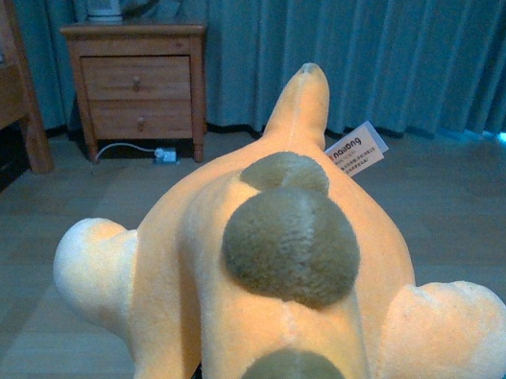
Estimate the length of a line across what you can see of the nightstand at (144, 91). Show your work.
Actual span: about 45.3 cm
Edges: (76, 91), (204, 91)
Span in pixels = 204 - 76 = 128 px
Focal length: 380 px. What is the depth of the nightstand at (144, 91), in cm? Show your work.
Depth = focal length * actual span / span in pixels = 380 * 45.3 / 128 = 134.5 cm
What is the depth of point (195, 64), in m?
1.290
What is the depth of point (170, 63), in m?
1.290
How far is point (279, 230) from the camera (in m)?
0.060
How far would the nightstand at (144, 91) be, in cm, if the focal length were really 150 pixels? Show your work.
Depth = focal length * actual span / span in pixels = 150 * 45.3 / 128 = 53.1 cm
